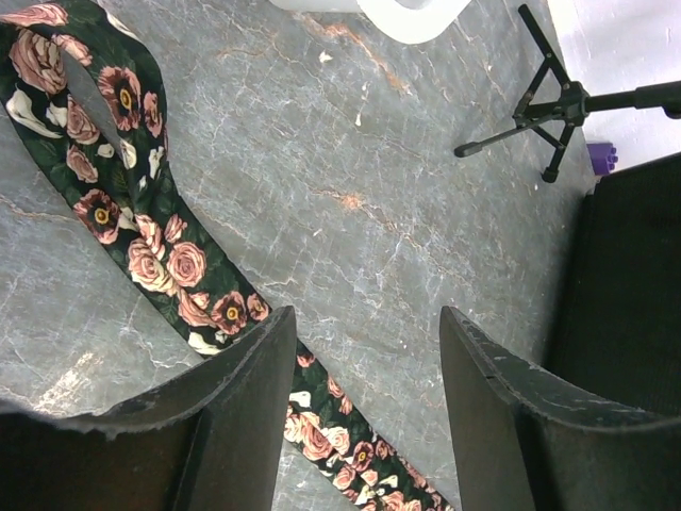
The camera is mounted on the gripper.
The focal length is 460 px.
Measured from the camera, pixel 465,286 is 43.5 centimeters away.
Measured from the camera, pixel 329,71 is 30.2 centimeters away.
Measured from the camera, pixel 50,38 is 16.0 centimeters away.
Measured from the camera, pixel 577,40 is 53.7 centimeters away.
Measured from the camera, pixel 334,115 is 30.9 centimeters away.
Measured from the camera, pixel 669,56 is 49.9 centimeters away.
